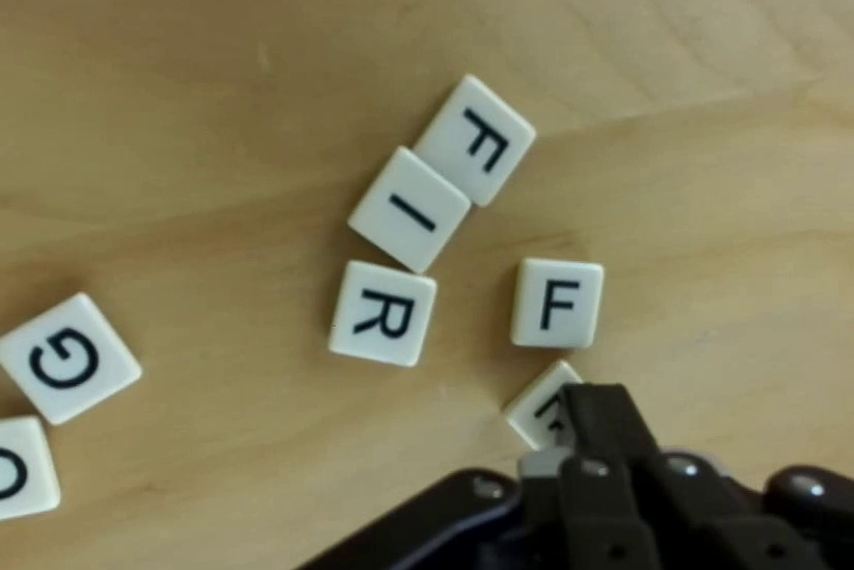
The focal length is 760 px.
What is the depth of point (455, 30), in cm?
14.8
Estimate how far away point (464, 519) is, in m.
0.11
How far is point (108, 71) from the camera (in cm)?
13.3
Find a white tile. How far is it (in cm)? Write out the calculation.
Location: (65, 359)
Edge pixels: (21, 387), (115, 331)
Size in pixels = sqrt((115 - 21)**2 + (387 - 331)**2) = 109 px
Actual size ~ 1.9 cm
Depth = focal length * actual size / size in pixels = 760 * 1.9 / 109 = 13.2 cm
